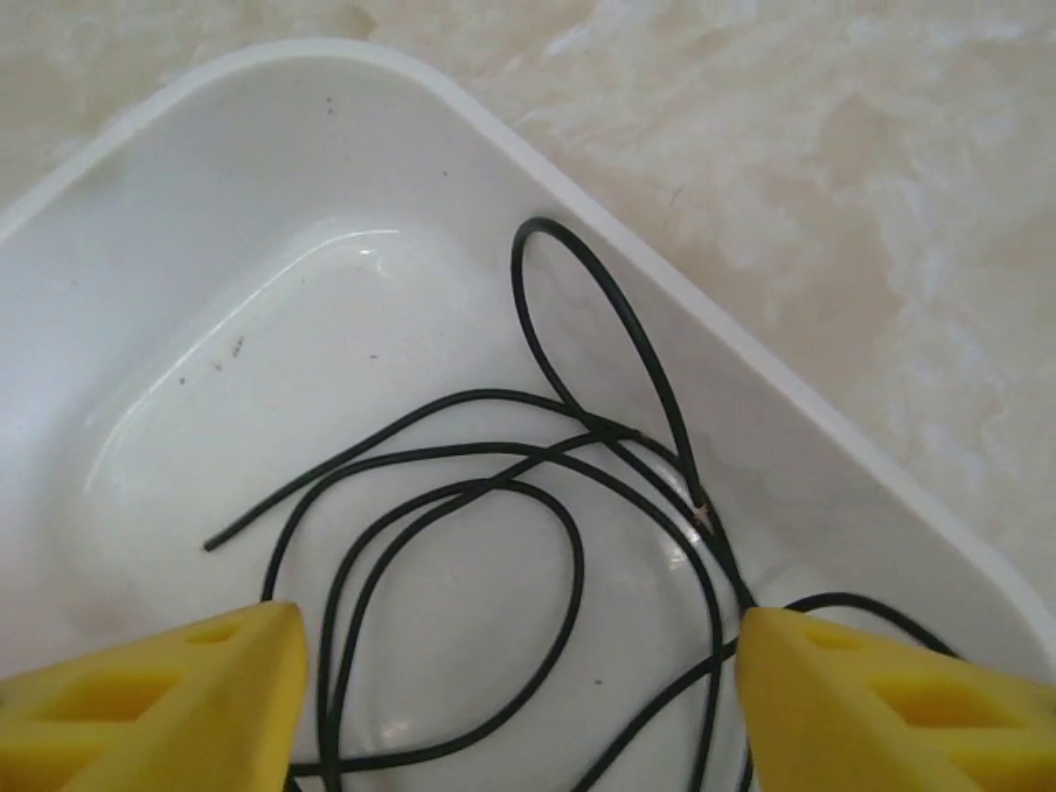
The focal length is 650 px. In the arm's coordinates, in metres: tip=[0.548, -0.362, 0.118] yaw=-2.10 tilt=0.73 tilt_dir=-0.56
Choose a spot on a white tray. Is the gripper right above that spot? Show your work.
White tray: pixel (198, 200)
Where the gripper would land: (510, 612)
Offset right in the image ~ -0.082 m
Offset up in the image ~ 0.101 m
Image right, in the arm's axes = (cos(yaw), sin(yaw)) = (cos(-2.10), sin(-2.10)) = (-0.505, -0.863)
Image up, in the arm's axes = (-sin(yaw), cos(yaw)) = (0.863, -0.505)
Move = offset right * image right + offset up * image up = -0.082 * (-0.505, -0.863) + 0.101 * (0.863, -0.505) = (0.129, 0.020) m
Target = tip + move = (0.548, -0.362) + (0.129, 0.020) = (0.677, -0.342) m
Length of the move = sqrt(0.129**2 + 0.020**2) = 0.131 m
Lined up (within 0.02 m)? 0.131 >= 0.02, so no
